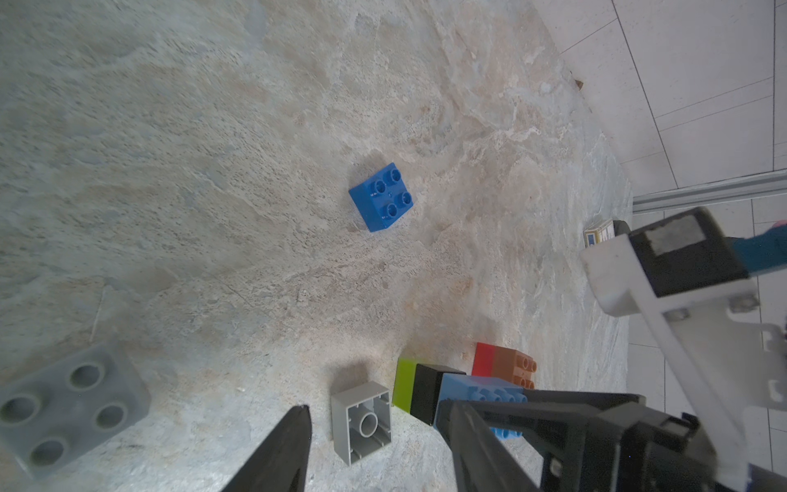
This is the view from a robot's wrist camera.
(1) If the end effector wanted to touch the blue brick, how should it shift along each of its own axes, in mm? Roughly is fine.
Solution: left: 1 millimetre / up: 41 millimetres / forward: 111 millimetres
